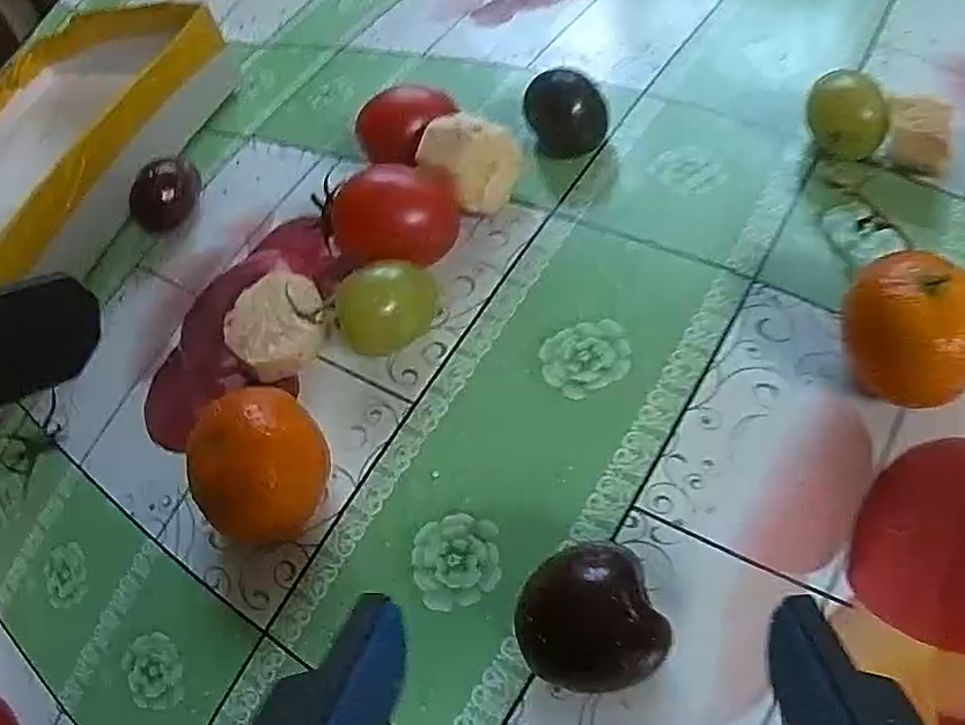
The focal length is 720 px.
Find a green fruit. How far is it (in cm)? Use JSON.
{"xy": [384, 302], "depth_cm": 17.1}
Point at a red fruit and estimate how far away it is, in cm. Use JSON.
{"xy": [391, 125], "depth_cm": 19.8}
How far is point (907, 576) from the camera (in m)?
0.140
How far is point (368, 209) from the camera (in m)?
0.178
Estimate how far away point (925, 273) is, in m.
0.139
